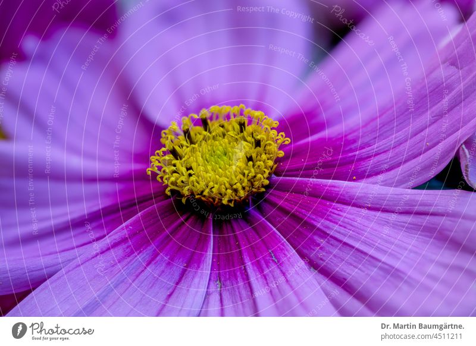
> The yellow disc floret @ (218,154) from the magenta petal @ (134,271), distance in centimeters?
1.3
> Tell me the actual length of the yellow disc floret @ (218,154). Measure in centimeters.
1.4
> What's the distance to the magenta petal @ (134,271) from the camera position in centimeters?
6.1
